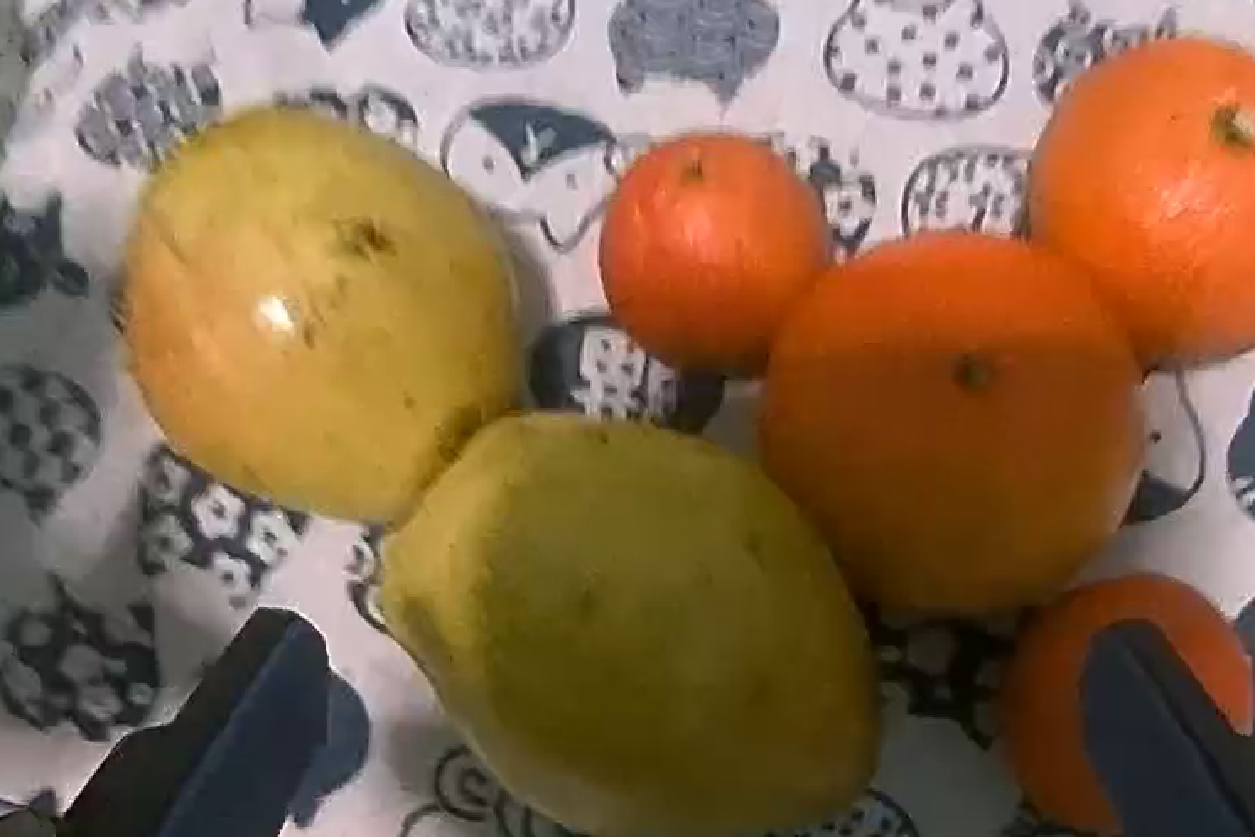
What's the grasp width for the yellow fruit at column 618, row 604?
Around 5.9 cm.
